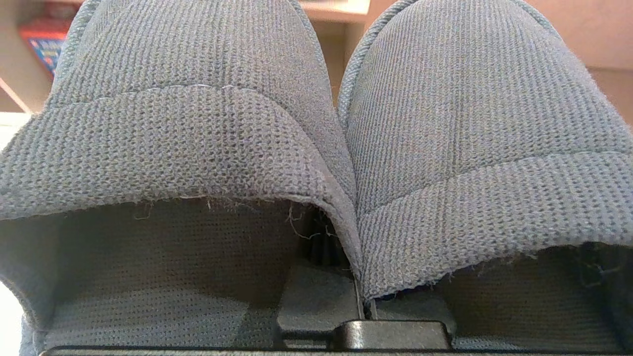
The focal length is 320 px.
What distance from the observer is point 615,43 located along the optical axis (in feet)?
3.650

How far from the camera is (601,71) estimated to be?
1176 mm

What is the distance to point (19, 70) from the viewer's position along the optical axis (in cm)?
73.7

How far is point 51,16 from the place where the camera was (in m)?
0.750
